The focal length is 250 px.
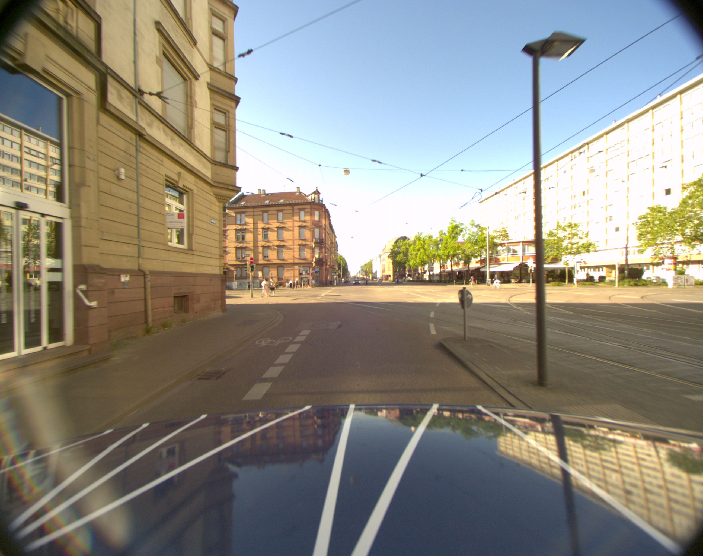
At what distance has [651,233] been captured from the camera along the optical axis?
37.8 metres

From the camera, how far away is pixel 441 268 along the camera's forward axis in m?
77.3

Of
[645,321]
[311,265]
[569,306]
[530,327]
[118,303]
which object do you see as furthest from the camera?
[311,265]

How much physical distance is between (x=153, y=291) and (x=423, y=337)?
8333 millimetres

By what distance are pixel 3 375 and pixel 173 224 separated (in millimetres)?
5432

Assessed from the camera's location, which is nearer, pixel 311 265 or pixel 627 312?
pixel 627 312

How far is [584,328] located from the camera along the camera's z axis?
30.1 feet

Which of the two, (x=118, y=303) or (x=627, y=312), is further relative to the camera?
(x=627, y=312)

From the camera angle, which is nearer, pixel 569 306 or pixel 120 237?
pixel 120 237

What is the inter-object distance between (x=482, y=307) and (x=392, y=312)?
6.49 metres

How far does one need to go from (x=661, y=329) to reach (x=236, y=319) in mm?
15670

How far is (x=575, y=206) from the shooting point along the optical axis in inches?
2725

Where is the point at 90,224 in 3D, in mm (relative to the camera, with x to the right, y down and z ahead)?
(-4764, -1016, 4481)

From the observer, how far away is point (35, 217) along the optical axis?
386 centimetres

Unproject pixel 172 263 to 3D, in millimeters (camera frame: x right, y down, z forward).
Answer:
(-5826, -550, 7989)

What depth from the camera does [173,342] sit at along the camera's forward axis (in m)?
6.59

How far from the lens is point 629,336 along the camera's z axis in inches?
302

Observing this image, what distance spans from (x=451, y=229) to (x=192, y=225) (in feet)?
194

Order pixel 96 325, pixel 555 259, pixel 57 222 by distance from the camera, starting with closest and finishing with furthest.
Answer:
1. pixel 57 222
2. pixel 96 325
3. pixel 555 259

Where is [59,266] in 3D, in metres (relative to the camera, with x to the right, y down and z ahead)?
(-5.00, -0.24, 4.21)

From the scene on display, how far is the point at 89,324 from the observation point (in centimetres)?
438

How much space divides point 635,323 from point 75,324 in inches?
669

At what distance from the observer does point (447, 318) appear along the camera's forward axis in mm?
12318
